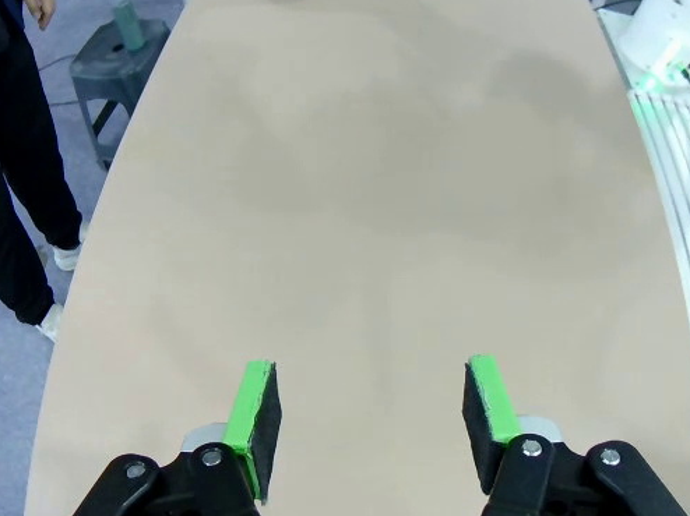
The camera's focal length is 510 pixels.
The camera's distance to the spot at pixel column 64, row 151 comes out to 164.2 centimeters.
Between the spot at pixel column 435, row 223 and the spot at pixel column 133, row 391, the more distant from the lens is the spot at pixel column 435, row 223.
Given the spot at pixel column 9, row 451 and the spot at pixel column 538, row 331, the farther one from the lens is the spot at pixel column 9, row 451.
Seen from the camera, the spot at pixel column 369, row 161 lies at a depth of 49.9 centimeters.
